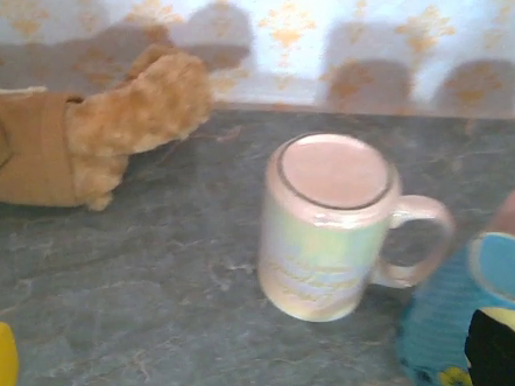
Prompt: From the camera's view, the space between the teal mug at (x=442, y=314) and the cream mug at (x=324, y=226) lies on which side of the cream mug at (x=324, y=226), right or left?
Response: right

Prompt: Mirror the photo across its vertical centre line. From the teal mug at (x=442, y=314), which way is the teddy bear now, right or left?
Response: right

Prompt: To tow the teddy bear toward the nearer side edge of the picture, do you pull it right?
Response: no

